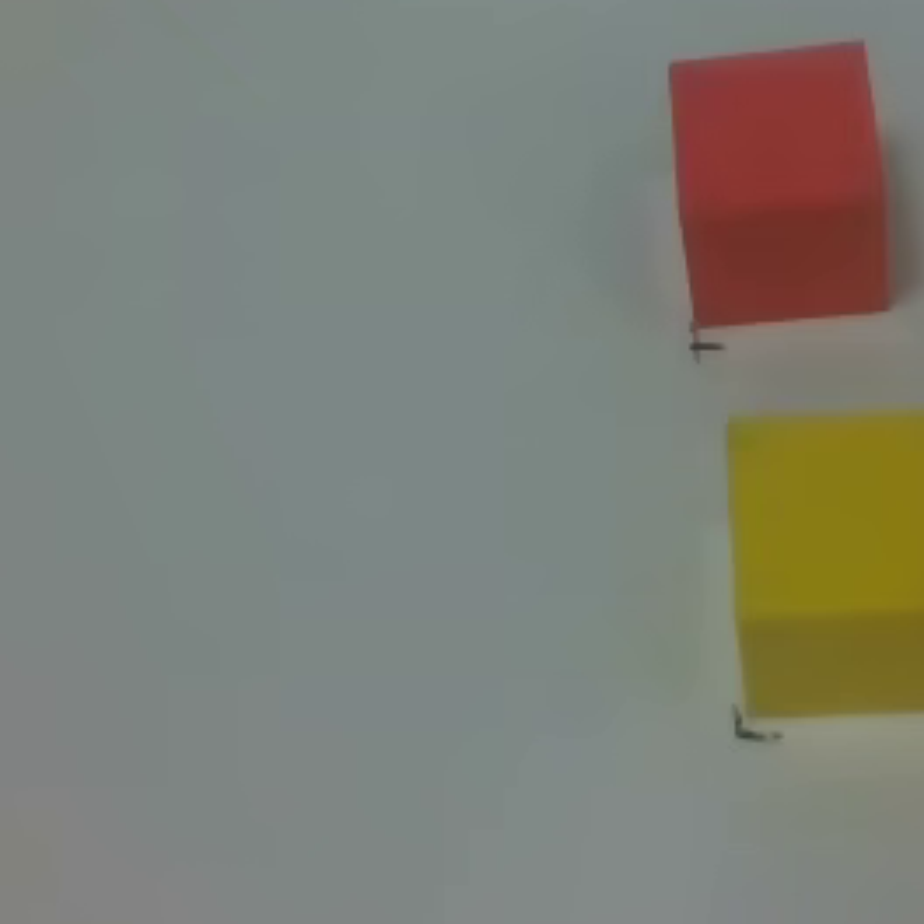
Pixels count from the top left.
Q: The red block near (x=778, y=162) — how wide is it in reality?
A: Around 0.039 meters, I'd say.
